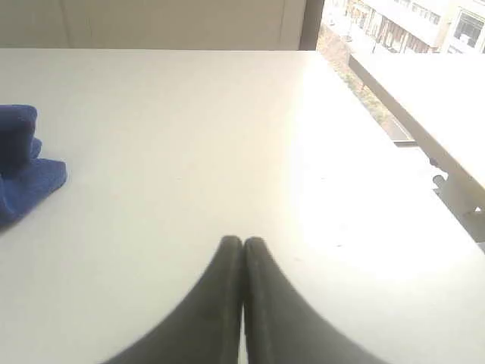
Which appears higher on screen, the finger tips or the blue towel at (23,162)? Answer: the blue towel at (23,162)
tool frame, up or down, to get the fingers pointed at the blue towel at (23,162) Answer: down
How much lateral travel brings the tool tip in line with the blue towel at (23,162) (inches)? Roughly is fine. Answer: left by 8 inches
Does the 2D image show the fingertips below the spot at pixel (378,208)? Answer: yes
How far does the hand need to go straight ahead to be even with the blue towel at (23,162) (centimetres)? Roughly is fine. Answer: about 22 centimetres
